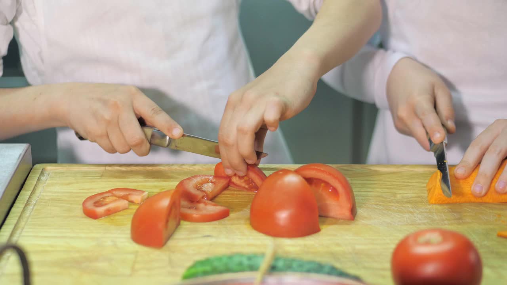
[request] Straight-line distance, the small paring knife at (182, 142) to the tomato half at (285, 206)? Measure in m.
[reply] 0.170 m
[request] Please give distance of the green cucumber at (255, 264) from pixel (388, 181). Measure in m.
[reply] 0.244 m
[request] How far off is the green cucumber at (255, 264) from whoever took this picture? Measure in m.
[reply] 0.648 m
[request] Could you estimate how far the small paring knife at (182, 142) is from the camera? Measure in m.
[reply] 0.807 m
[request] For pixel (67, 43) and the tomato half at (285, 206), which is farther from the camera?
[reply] pixel (67, 43)
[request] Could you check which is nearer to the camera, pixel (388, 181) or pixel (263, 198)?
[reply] pixel (263, 198)
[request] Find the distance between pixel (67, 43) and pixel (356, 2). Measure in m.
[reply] 0.360 m
